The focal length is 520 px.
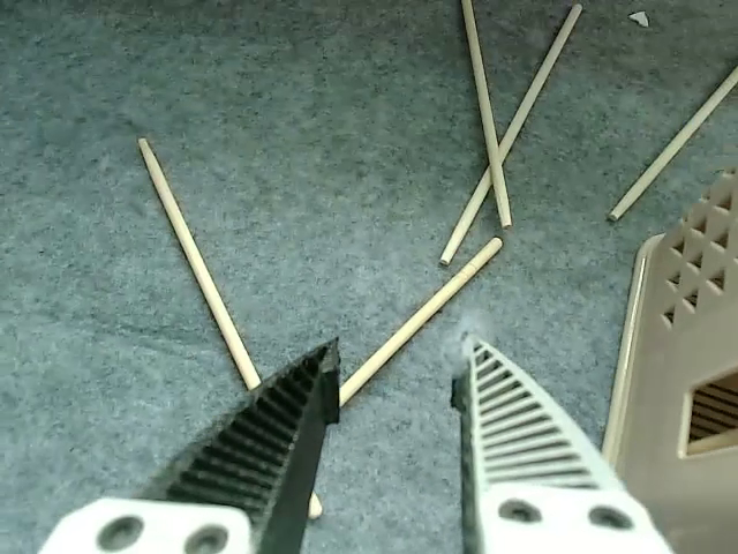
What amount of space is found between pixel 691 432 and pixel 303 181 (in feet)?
0.61

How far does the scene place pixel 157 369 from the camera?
212 millimetres

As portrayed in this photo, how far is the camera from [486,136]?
259 mm

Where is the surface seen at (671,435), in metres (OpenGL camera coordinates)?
(0.103, -0.054, -0.177)

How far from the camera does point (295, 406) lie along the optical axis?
0.11 m

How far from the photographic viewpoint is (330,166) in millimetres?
256

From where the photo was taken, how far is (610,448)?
0.666 feet

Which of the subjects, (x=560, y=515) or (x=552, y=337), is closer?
(x=560, y=515)

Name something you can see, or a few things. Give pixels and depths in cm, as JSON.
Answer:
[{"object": "grey carpet", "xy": [288, 104], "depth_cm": 27.2}, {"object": "basket", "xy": [680, 346], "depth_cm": 19.1}]

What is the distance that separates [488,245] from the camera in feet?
0.77

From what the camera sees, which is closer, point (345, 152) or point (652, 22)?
point (345, 152)

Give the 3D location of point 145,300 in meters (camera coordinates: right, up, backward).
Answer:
(-0.096, -0.010, -0.224)

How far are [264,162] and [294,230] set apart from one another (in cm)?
4.2

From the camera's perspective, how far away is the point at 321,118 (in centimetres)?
26.9

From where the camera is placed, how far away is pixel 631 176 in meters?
0.26

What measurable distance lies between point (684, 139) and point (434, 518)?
0.22 meters

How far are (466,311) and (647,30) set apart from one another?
212mm
